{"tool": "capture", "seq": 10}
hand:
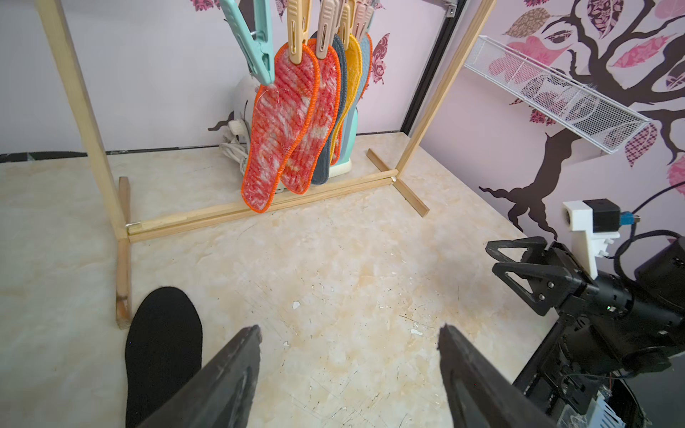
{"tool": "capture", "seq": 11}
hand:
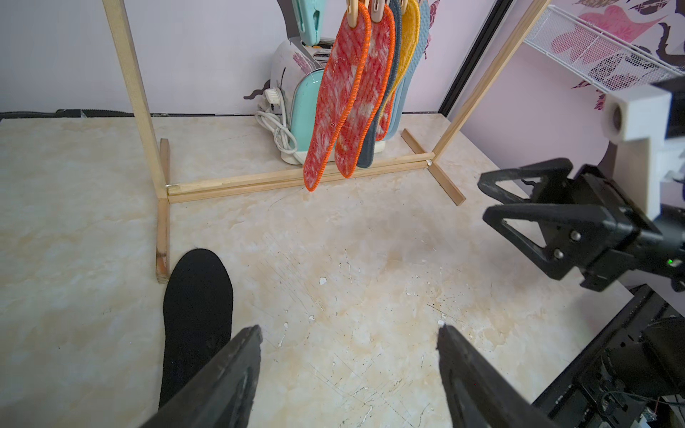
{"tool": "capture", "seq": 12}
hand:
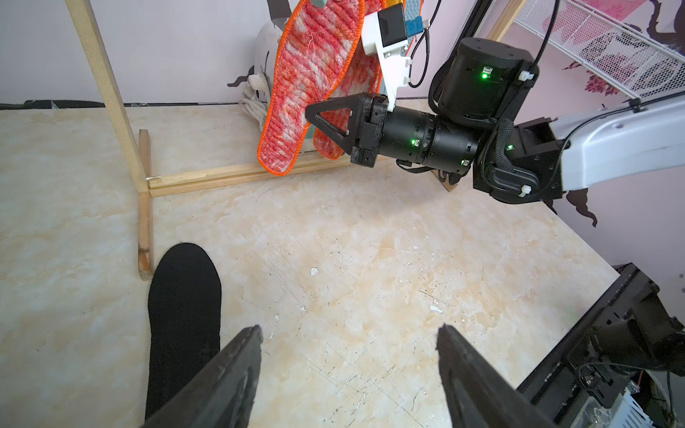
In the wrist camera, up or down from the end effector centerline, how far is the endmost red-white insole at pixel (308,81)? 8.3 centimeters up
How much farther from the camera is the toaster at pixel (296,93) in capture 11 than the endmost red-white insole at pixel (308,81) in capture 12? 14.1 centimeters
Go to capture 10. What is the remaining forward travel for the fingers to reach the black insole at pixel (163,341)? 13.3 centimeters
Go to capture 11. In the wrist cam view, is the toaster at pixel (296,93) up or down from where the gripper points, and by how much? 6.2 centimeters up
